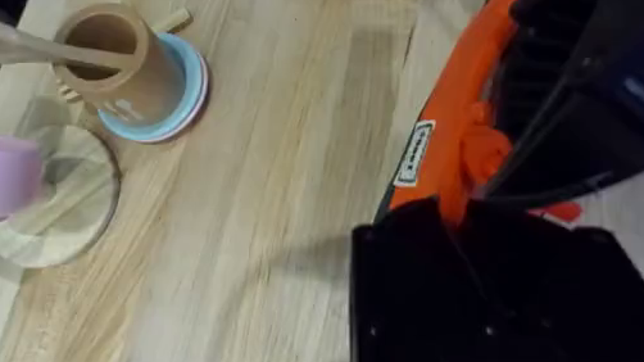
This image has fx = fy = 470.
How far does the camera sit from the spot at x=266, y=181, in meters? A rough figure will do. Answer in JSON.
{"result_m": 0.31}
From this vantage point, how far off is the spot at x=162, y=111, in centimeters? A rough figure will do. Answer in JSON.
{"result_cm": 31}
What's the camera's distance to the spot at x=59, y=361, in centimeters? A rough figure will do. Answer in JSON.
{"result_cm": 31}
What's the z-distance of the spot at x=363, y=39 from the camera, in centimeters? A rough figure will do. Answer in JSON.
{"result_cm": 32}
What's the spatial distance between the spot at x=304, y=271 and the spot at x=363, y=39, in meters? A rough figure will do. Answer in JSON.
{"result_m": 0.16}
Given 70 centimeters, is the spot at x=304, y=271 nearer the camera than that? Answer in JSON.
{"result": true}
